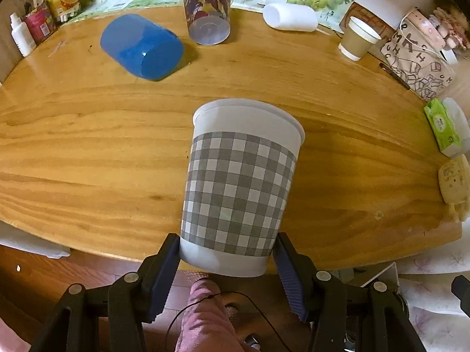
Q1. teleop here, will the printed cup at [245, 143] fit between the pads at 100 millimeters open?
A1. Yes

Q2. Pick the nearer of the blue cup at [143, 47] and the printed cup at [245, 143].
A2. The printed cup

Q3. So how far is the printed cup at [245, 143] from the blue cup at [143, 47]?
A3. 168 millimeters

